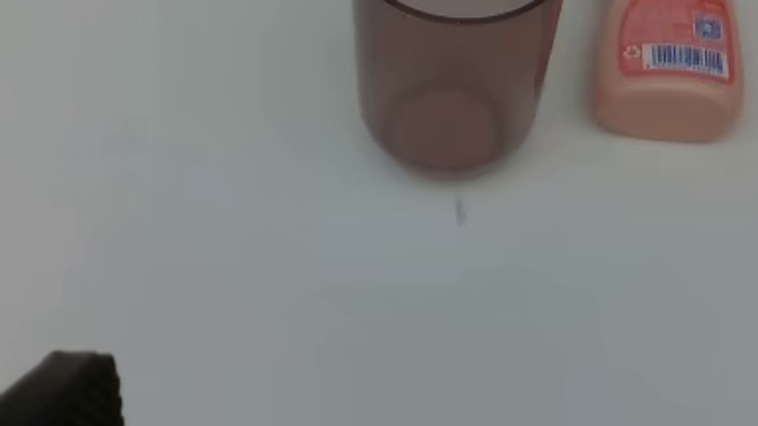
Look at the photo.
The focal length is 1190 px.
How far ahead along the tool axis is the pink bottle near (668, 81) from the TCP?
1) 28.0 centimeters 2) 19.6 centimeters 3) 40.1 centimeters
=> 1
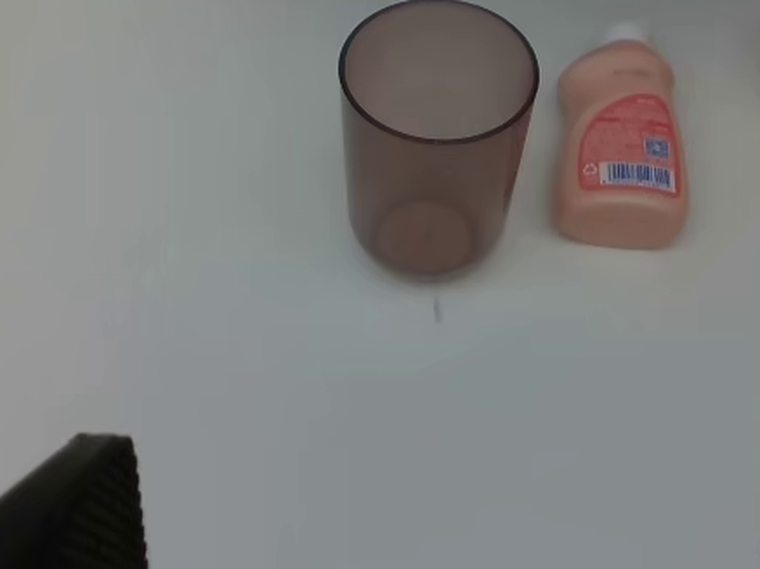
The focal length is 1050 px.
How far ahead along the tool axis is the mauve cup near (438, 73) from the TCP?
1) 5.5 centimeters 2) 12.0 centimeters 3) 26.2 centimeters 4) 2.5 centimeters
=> 3
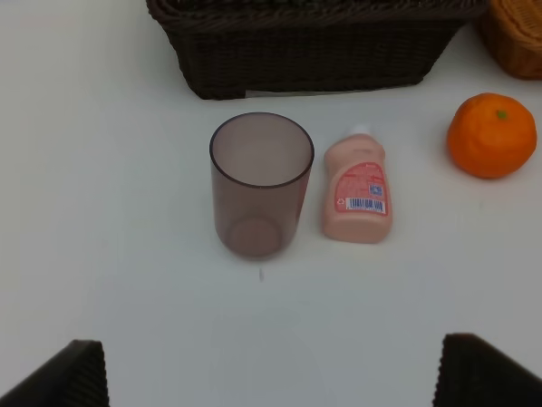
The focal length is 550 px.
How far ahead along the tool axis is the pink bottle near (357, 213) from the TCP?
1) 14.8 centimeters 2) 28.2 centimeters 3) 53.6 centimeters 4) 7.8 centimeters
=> 2
